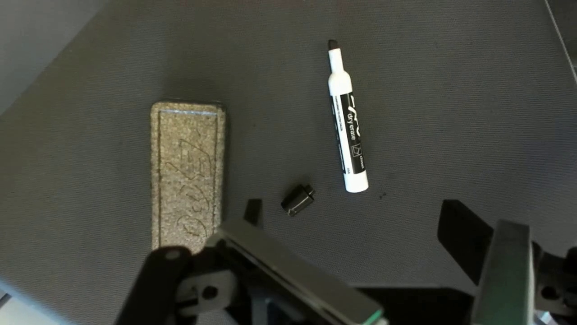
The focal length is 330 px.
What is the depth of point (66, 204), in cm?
26.0
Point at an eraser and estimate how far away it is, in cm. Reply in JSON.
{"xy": [189, 172], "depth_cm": 24.1}
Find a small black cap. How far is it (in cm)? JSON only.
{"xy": [298, 199], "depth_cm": 26.9}
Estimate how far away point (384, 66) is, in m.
0.261
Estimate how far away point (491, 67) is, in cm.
27.0
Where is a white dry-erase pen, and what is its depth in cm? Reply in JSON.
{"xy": [347, 121], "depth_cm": 26.1}
